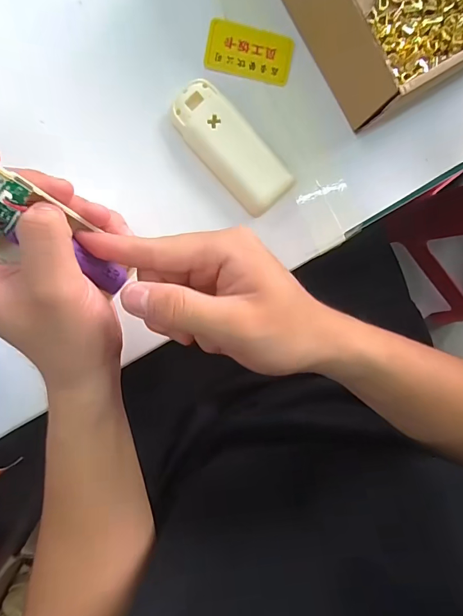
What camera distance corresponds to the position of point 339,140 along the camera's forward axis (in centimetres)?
31.7

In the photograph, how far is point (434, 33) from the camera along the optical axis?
11.86 inches

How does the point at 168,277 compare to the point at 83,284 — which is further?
the point at 168,277

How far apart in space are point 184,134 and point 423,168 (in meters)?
0.194

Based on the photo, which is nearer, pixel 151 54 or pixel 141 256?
pixel 141 256

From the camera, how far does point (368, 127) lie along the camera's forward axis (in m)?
0.313

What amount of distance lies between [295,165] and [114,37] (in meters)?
0.169

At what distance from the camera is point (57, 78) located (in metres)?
0.293

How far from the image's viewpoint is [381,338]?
0.805 ft

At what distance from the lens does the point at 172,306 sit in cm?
19.0

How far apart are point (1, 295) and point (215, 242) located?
0.357ft

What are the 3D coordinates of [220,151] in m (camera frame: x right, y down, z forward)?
(-0.008, -0.117, 0.296)

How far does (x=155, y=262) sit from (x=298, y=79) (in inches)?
8.15

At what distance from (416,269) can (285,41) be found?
80.4cm

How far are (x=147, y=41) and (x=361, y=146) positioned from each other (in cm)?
18.5

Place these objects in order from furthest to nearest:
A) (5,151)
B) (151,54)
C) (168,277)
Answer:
(151,54) > (5,151) > (168,277)

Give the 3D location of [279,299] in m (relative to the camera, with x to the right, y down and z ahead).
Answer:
(0.025, -0.004, 0.207)

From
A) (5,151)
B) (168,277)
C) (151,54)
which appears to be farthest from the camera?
(151,54)

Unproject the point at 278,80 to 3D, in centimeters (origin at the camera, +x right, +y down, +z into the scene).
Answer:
(3.7, -17.8, 30.8)

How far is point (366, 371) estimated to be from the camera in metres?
0.237

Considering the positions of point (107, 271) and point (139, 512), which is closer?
point (107, 271)

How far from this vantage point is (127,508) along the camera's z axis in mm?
295

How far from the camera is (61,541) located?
0.271 m
